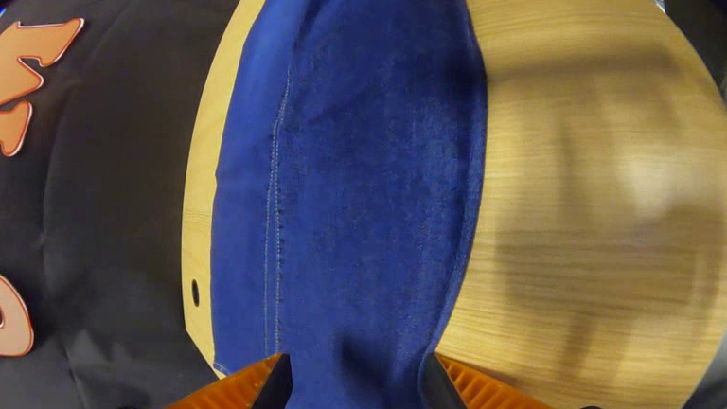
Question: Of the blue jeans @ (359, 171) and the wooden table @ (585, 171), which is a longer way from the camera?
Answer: blue jeans

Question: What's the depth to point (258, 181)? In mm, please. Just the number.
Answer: 302

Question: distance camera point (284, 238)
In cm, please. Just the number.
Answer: 25.0

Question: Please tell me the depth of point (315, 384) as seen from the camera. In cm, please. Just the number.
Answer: 19.8

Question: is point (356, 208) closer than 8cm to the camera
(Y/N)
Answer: N

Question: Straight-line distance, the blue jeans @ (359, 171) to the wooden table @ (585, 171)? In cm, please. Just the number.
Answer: 12.9

